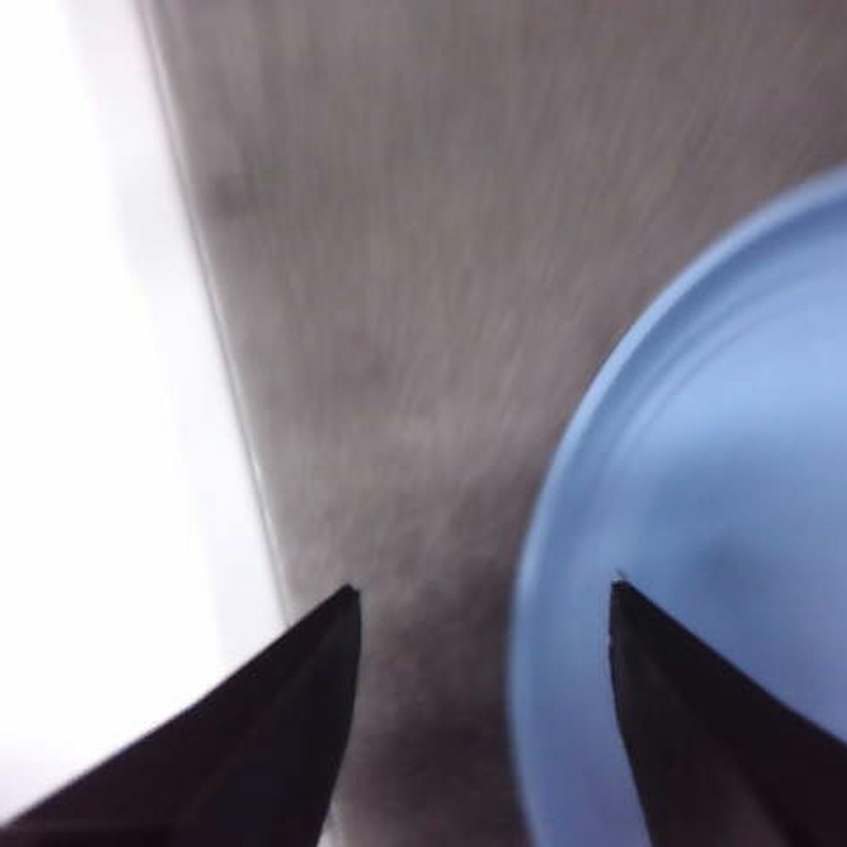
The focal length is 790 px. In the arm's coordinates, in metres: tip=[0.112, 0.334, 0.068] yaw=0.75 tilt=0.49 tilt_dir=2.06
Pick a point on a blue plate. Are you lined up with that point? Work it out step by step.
Blue plate: at (796, 454)
Where the gripper would land: (459, 582)
Error right in the image ≈ 0.073 m
Error up in the image ≈ 0.027 m
Image right, in the arm's axes = (cos(yaw), sin(yaw)) = (cos(0.75), sin(0.75)) = (0.732, 0.682)
Image up, in the arm's axes = (-sin(yaw), cos(yaw)) = (-0.682, 0.732)
Move = error right × image right + error up × image up = 0.073 × (0.732, 0.682) + 0.027 × (-0.682, 0.732) = (0.035, 0.070) m
Goal = tip + move = (0.112, 0.334) + (0.035, 0.070) = (0.147, 0.404) m
Distance to move = √(0.035² + 0.070²) = 0.078 m
Lined up (within 0.02 m)? 0.078 ≥ 0.02, so no
